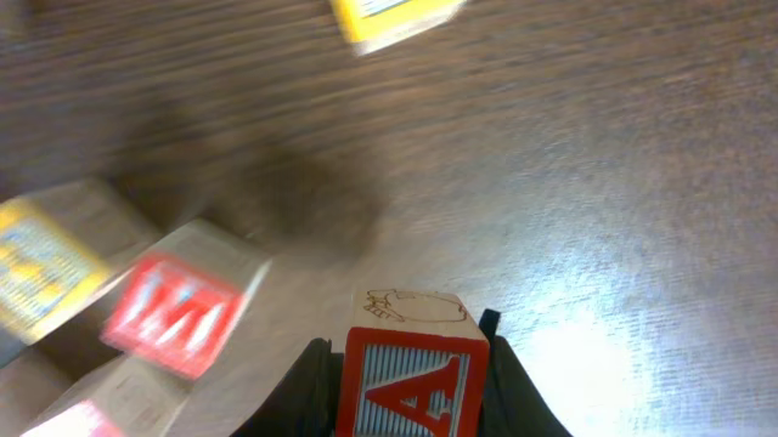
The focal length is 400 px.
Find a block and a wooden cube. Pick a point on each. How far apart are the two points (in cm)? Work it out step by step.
Block: at (417, 344), depth: about 7.2 cm
Wooden cube: at (74, 234), depth: about 10.9 cm
Gap across the image: about 9.4 cm
Depth gap = 10.9 - 7.2 = 3.7 cm
Total distance = sqrt(gap across the image^2 + depth gap^2) = sqrt(9.4^2 + 3.7^2) = 10.1 cm
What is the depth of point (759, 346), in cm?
15.6
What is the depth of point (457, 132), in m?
0.129
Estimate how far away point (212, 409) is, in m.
0.158
